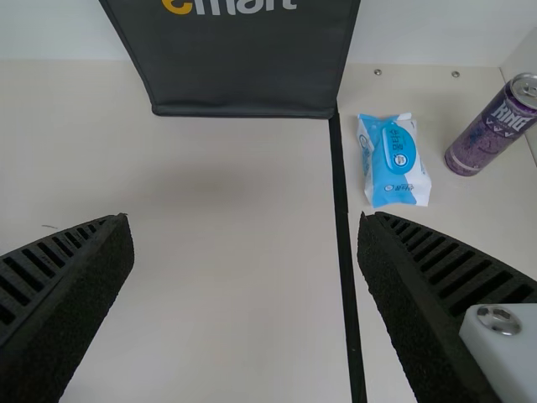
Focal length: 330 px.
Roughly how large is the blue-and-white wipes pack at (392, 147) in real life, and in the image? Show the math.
True size ≈ 12.9 cm
Edges: (388, 116), (400, 202)
Size in the image = √((400 − 388)² + (202 − 116)²) = 87 px
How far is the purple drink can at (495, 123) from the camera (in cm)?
40.9
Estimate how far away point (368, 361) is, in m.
0.39
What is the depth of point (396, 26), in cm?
52.8
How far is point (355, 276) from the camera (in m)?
0.43
